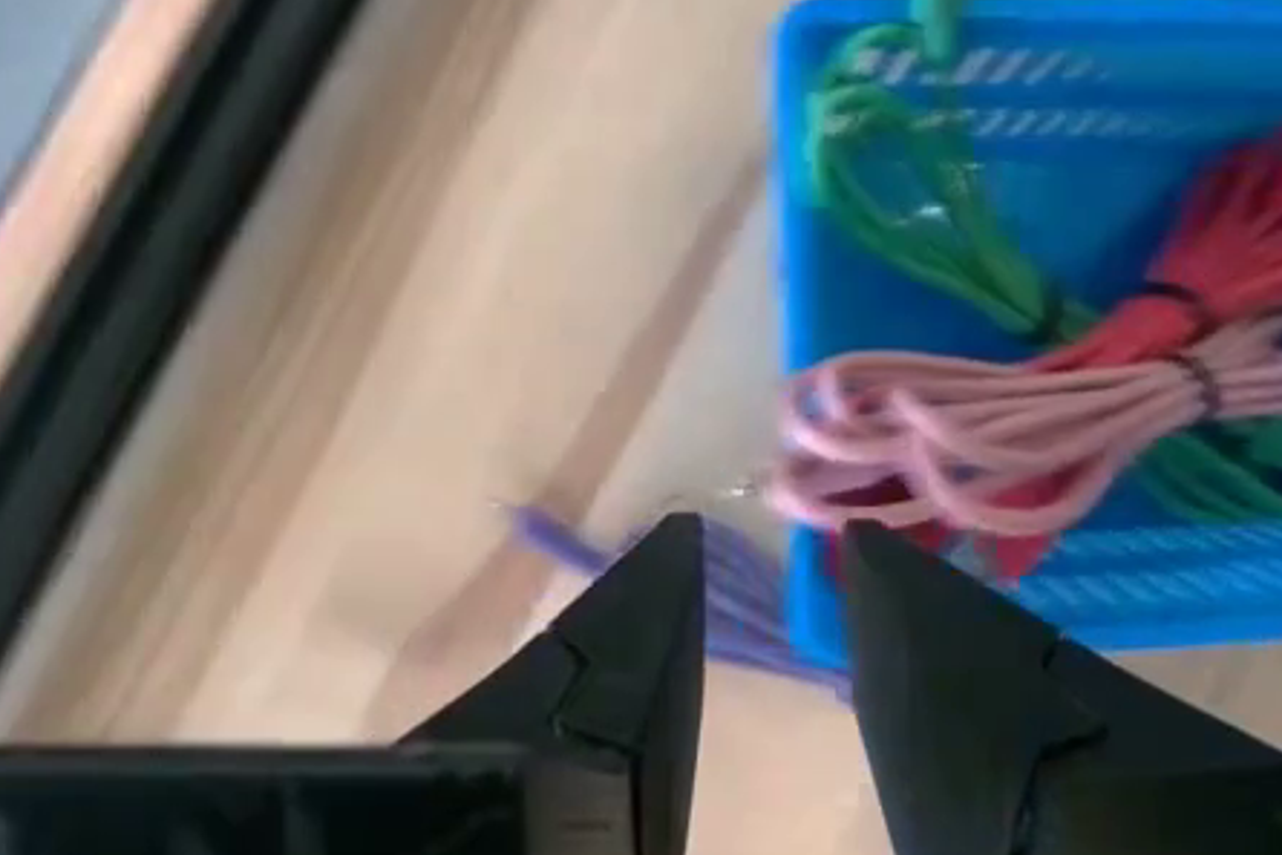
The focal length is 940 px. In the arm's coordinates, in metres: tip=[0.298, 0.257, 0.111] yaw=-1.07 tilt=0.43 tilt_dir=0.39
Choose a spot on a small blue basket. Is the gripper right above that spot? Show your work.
Small blue basket: at (1130, 591)
Where the gripper would land: (729, 536)
Gap right in the image ≈ 0.073 m
Gap up in the image ≈ -0.010 m
Image right, in the arm's axes = (cos(yaw), sin(yaw)) = (cos(-1.07), sin(-1.07)) = (0.480, -0.877)
Image up, in the arm's axes = (-sin(yaw), cos(yaw)) = (0.877, 0.480)
Move = gap right * image right + gap up * image up = 0.073 * (0.480, -0.877) + (-0.010) * (0.877, 0.480) = (0.026, -0.069) m
New position = tip + move = (0.298, 0.257) + (0.026, -0.069) = (0.324, 0.188) m
Length of the move = sqrt(0.026^2 + (-0.069)^2) = 0.074 m
Lined up (within 0.02 m)? 0.074 >= 0.02, so no
